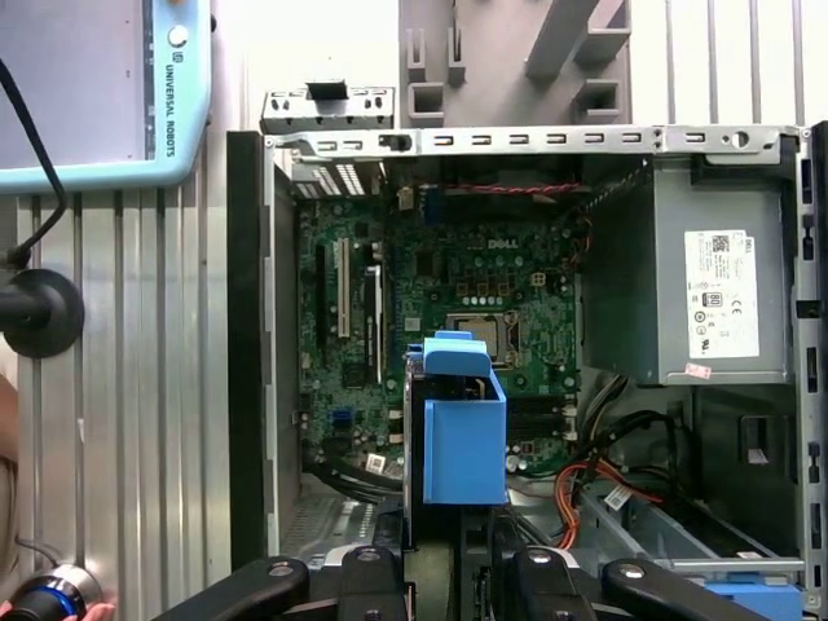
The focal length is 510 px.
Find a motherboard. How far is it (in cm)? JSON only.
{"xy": [386, 291], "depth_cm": 39.6}
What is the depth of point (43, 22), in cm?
45.1
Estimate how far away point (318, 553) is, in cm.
33.0
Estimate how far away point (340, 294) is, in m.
0.439
